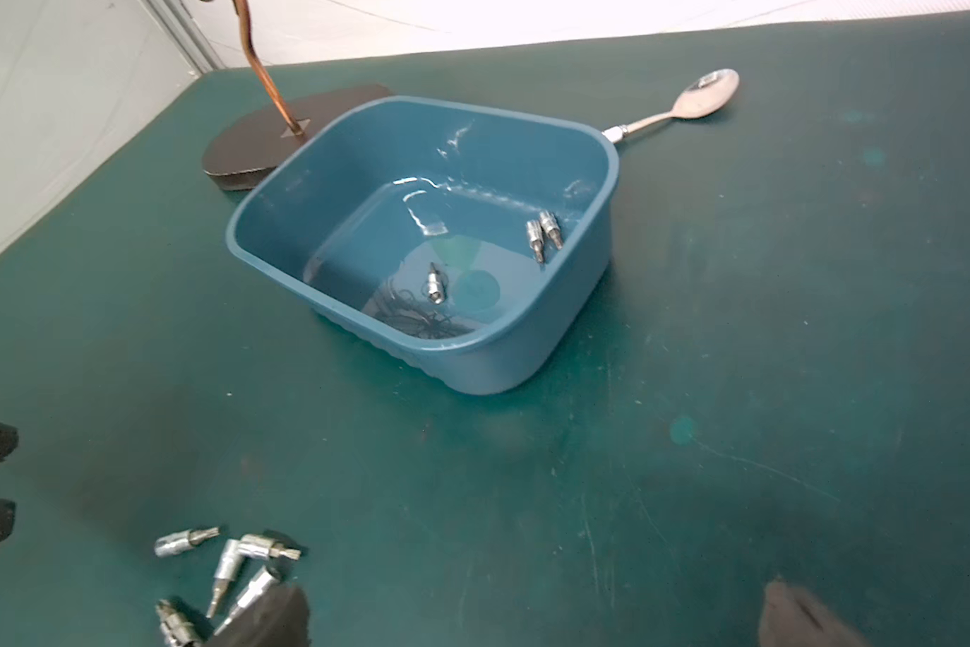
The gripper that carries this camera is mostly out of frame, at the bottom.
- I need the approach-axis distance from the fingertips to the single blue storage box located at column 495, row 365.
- 0.150 meters ahead.
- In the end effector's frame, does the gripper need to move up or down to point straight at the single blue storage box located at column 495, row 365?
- It's down in the gripper's frame.
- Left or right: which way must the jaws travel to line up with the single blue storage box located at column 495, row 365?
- Left, that's it.
